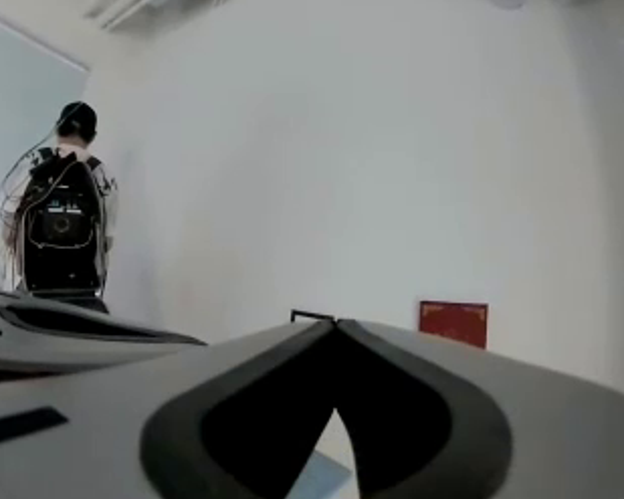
**Question:** What's nearer the camera in this picture, point (297, 291) or point (509, 316)?
**Answer:** point (509, 316)

**Question:** Straight-line distance, point (564, 21) to point (612, 87) in cm?
**Answer:** 27.5 cm

**Question:** Which is nearer to us in this shot, point (140, 73) or point (382, 176)?
**Answer:** point (382, 176)

